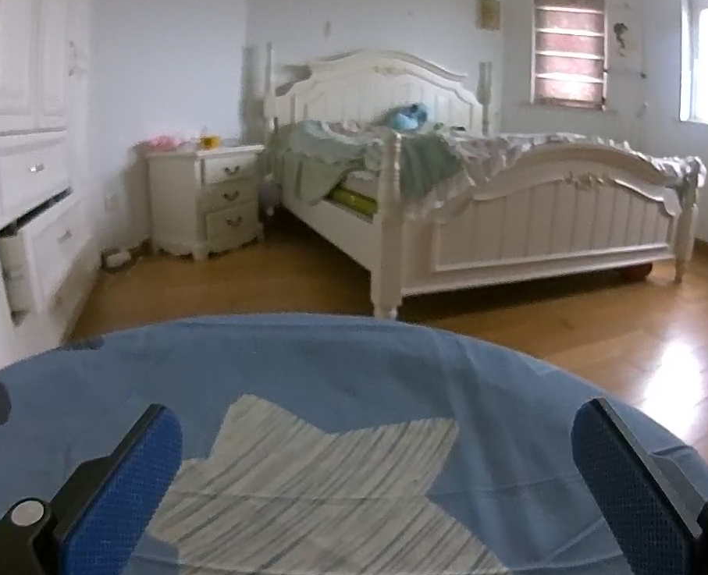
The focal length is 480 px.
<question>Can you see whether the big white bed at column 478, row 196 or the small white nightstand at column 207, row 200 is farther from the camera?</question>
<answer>small white nightstand</answer>
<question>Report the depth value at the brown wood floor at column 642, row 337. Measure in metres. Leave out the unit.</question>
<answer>1.65</answer>
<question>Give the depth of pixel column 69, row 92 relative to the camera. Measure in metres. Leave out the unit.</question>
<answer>1.59</answer>
